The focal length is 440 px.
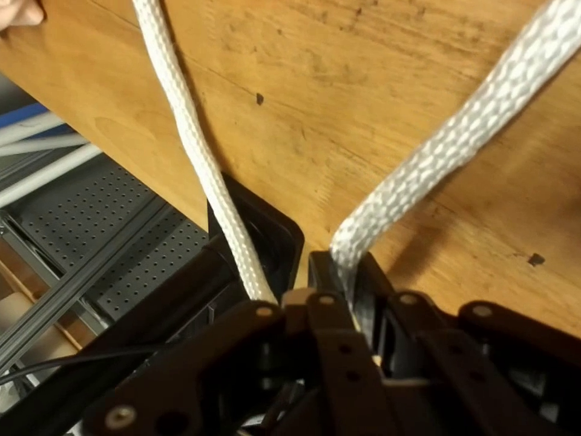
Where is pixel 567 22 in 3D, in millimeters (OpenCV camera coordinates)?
(72, -51, 121)

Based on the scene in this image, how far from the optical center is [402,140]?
182mm

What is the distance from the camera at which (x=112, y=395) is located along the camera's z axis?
0.285 feet

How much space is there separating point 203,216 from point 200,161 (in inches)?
3.03

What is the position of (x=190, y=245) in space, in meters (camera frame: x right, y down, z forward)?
(-0.237, 0.065, 1.033)

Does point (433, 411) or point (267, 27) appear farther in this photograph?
point (267, 27)

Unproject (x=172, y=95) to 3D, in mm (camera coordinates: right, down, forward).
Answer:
(-68, -71, 253)

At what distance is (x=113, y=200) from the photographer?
107.0cm

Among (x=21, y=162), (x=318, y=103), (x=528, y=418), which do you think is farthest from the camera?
(x=21, y=162)

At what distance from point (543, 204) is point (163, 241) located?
951 millimetres

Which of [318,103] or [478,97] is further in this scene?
[318,103]

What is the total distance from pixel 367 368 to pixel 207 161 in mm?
198

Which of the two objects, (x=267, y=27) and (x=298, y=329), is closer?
(x=298, y=329)

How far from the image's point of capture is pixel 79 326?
87.6cm

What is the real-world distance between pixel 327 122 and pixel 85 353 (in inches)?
6.55

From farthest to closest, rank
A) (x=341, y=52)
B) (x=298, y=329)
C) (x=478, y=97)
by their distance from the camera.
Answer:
(x=341, y=52) → (x=478, y=97) → (x=298, y=329)

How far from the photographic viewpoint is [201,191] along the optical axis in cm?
31.6

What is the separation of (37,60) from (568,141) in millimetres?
402

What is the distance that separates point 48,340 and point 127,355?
2.469 feet

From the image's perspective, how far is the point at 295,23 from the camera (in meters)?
0.18

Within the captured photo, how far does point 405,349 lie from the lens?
11.6 centimetres

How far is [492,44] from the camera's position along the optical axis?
140mm

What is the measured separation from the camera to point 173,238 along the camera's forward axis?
1.04 meters
